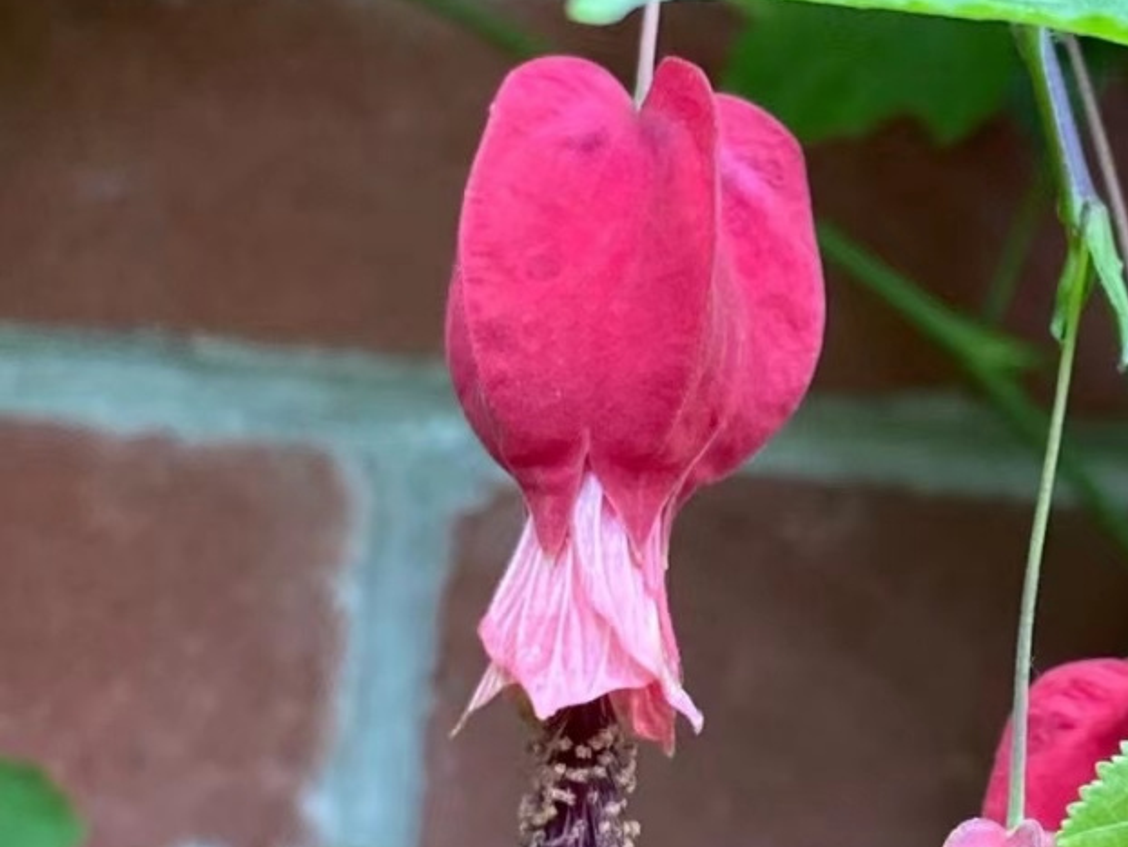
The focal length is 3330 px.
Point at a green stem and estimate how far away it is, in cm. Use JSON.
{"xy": [1043, 521], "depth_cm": 22.3}
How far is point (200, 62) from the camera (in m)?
0.394
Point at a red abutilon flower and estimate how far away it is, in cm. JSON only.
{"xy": [615, 416], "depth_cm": 22.5}
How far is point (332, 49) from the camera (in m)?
0.398
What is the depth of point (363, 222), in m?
0.399
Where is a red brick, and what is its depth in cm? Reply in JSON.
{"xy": [793, 697], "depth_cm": 41.1}
